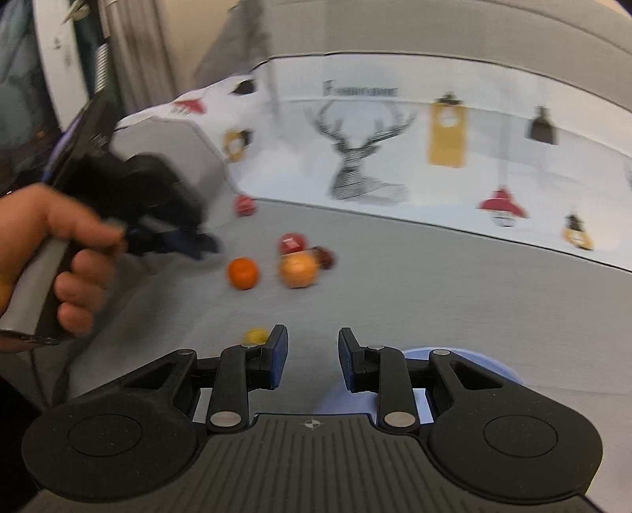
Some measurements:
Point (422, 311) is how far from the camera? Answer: It's about 28.8 centimeters away.
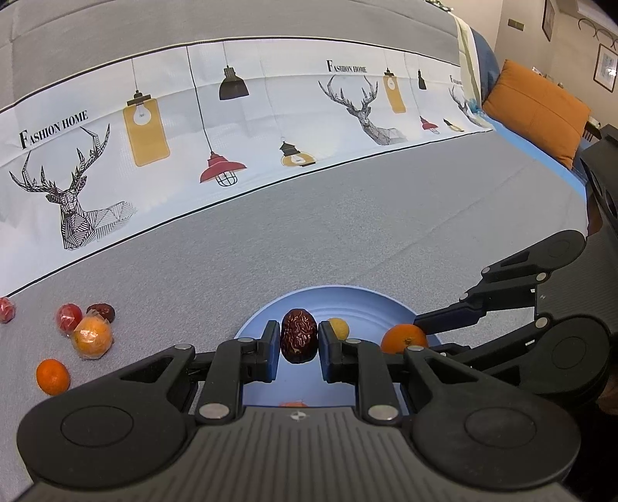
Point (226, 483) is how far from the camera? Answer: It's about 3.7 centimeters away.
